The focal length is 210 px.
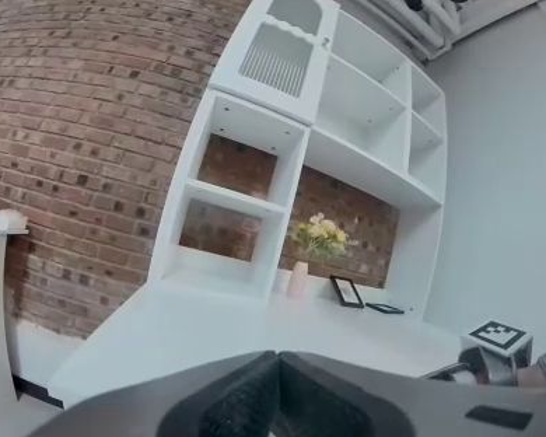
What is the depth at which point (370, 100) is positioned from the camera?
0.76 metres

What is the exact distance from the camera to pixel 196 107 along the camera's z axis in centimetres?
77.3

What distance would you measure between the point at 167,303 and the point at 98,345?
7.38 inches

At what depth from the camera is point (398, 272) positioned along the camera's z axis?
0.90 metres

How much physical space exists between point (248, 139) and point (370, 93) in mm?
508

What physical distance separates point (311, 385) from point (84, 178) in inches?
36.32

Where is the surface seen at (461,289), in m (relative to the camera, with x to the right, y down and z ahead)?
(0.991, 0.343, 0.842)

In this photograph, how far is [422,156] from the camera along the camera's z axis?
0.91 metres

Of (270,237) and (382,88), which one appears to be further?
(382,88)

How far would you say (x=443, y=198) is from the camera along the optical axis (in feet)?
2.53

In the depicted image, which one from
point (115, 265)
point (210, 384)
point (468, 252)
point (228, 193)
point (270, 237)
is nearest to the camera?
point (210, 384)

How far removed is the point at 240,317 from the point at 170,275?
24.4cm

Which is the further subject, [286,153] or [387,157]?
[387,157]

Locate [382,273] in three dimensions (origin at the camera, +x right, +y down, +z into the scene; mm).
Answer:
(606, 294, 1049)

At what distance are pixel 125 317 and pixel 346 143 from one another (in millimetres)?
678

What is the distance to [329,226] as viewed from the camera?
0.71 m

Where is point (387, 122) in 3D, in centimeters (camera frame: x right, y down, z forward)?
(48.8, -42.6, 82.3)

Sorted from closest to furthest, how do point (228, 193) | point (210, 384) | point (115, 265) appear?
point (210, 384) → point (228, 193) → point (115, 265)

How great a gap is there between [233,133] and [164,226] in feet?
1.31

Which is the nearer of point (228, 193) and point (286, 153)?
point (228, 193)

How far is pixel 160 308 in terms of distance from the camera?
1.013ft

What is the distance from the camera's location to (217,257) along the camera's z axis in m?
0.69

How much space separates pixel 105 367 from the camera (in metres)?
0.13
